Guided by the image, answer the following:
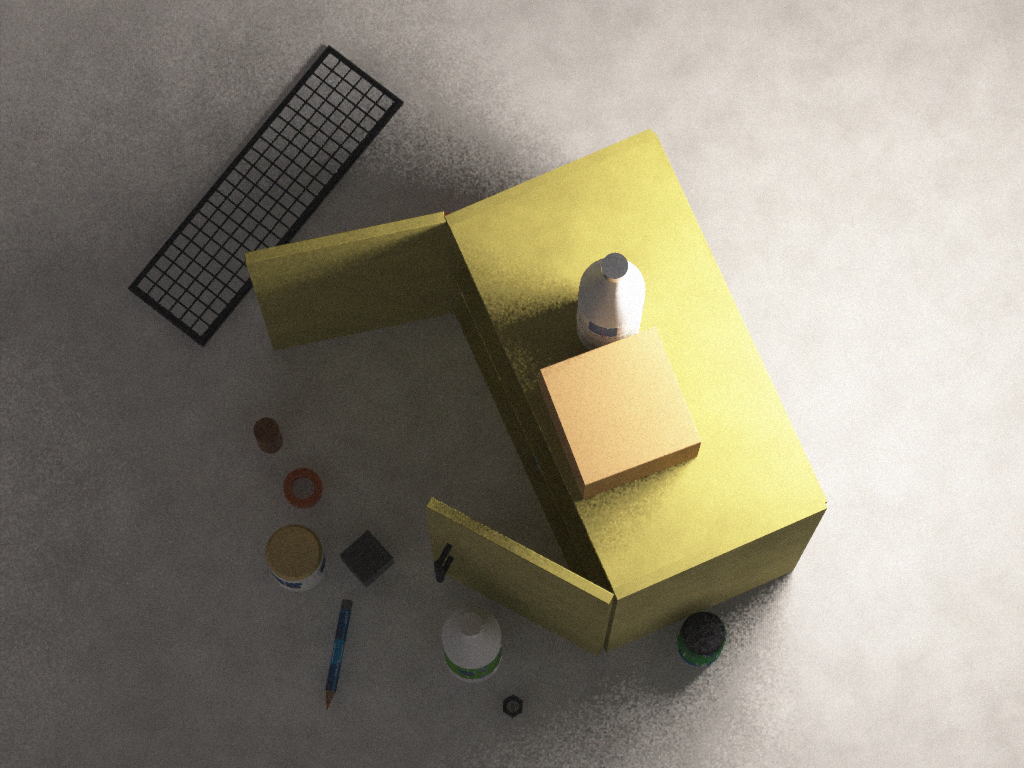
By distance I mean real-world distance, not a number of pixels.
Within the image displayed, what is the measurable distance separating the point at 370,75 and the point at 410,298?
0.38 metres

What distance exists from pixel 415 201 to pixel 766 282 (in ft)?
1.60

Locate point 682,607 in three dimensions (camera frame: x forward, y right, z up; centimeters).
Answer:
(442.2, 21.9, -28.7)

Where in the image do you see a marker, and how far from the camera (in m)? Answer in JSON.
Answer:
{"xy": [338, 650], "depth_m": 4.532}

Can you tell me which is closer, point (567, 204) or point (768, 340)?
point (567, 204)

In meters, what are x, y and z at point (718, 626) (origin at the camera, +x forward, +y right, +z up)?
(4.435, 0.266, -0.313)

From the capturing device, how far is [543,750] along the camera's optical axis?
14.831ft

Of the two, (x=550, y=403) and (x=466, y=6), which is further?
(x=466, y=6)

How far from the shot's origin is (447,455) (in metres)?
4.60

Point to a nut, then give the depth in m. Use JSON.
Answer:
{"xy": [512, 699], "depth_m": 4.521}

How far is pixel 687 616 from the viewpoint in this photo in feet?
14.92

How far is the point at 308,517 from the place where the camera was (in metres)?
4.58

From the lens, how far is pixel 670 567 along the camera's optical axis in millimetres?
4062

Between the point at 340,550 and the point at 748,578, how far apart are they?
553 mm

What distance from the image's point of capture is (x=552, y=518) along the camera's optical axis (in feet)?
14.99

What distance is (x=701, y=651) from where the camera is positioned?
442.9 centimetres

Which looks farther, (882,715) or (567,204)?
(882,715)

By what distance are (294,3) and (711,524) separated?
42.95 inches

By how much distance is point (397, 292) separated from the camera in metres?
4.45
